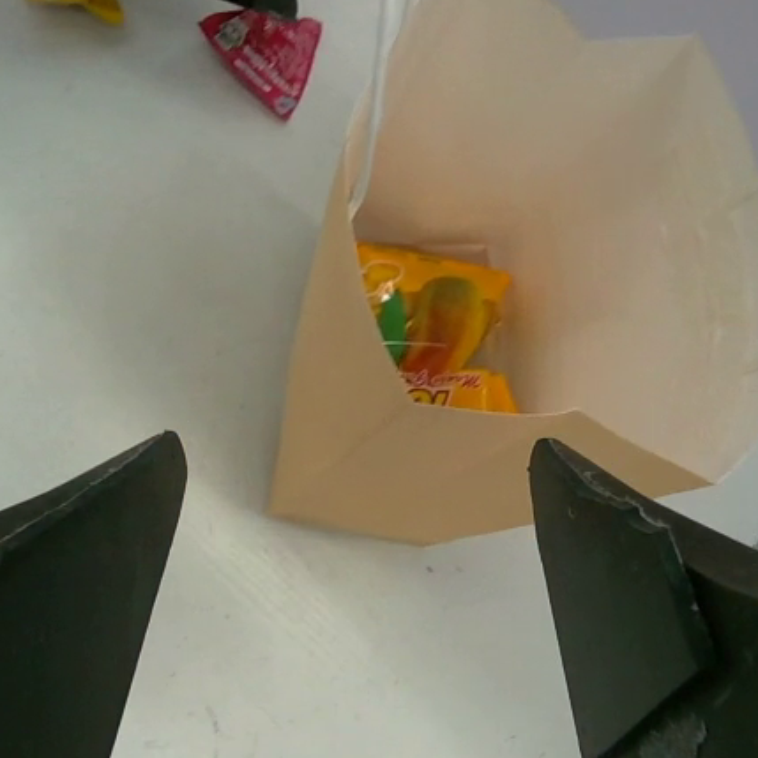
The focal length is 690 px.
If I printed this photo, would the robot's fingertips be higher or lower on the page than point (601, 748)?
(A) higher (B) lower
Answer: (A)
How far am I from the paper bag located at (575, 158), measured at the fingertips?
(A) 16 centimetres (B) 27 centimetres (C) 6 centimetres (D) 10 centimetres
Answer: (B)
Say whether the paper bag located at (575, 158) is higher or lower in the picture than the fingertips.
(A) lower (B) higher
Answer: (B)
